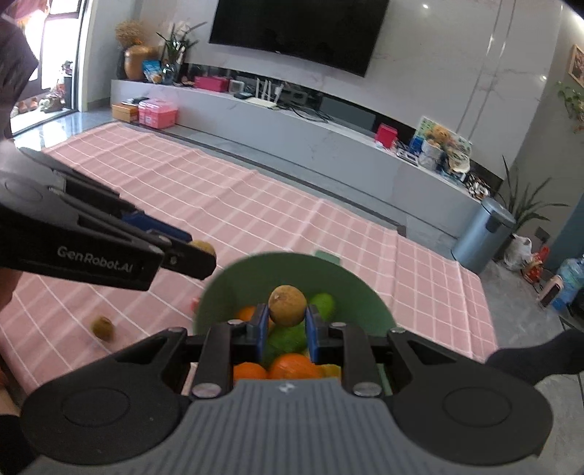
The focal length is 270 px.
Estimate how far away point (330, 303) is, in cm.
29.6
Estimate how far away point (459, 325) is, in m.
0.393
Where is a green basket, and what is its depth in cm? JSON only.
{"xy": [248, 282], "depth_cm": 29.3}
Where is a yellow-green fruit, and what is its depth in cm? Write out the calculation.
Pixel: (287, 304)
Edge pixels: (282, 326), (291, 286)
Size in pixels = sqrt((291 - 282)**2 + (326 - 286)**2) = 41 px
Actual size ~ 2.4 cm
Distance = focal length * actual size / size in pixels = 270 * 2.4 / 41 = 15.8 cm
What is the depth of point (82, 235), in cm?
7.0
